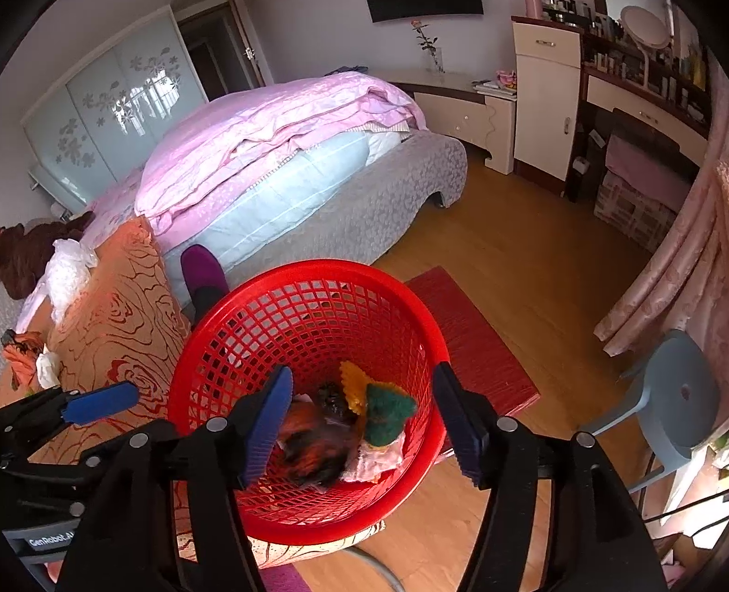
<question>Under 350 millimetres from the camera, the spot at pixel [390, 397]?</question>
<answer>Yep.</answer>
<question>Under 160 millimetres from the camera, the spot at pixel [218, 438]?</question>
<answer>Yep.</answer>
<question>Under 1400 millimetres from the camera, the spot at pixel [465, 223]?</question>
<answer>Yep.</answer>
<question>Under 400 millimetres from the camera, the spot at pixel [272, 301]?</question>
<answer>Yep.</answer>
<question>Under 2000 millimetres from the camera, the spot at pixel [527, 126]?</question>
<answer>Yep.</answer>
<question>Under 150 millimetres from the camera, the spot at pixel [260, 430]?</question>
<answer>Yep.</answer>
